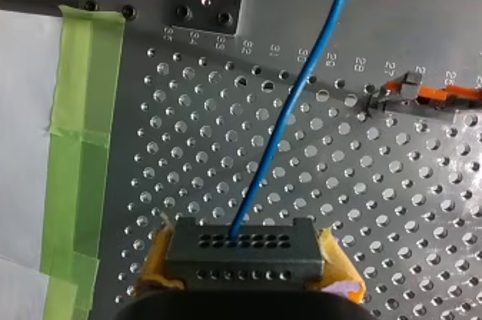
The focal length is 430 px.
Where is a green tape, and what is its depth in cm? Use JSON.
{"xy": [79, 143], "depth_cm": 34.4}
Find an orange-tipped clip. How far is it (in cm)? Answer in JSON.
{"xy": [445, 95], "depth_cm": 14.6}
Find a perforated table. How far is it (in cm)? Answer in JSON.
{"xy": [434, 215], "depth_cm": 30.7}
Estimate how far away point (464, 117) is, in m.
0.29
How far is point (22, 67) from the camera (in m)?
0.34
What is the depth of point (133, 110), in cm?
33.2
